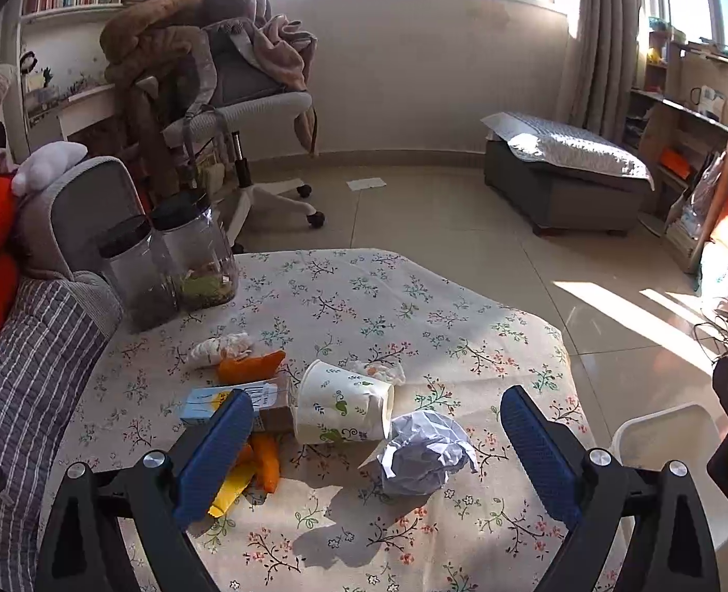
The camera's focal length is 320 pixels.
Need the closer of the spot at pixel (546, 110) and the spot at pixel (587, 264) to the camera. the spot at pixel (587, 264)
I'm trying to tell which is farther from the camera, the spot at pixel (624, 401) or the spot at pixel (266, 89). the spot at pixel (266, 89)
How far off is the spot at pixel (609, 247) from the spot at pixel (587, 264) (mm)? 239 millimetres
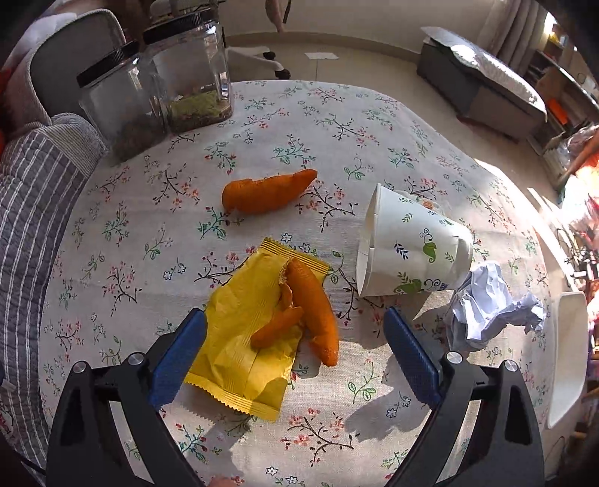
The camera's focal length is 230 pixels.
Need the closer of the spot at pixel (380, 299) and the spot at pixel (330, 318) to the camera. the spot at pixel (330, 318)
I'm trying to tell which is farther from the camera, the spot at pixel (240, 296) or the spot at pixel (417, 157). the spot at pixel (417, 157)
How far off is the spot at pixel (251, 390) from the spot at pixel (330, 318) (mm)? 73 millimetres
